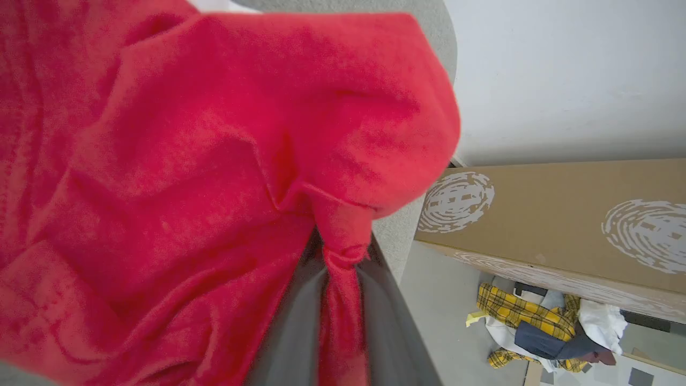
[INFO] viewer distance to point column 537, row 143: 566 mm
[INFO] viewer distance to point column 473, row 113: 549 mm
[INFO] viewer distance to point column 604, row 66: 381 mm
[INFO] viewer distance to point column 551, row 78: 426 mm
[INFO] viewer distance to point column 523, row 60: 415 mm
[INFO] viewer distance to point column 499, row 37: 396 mm
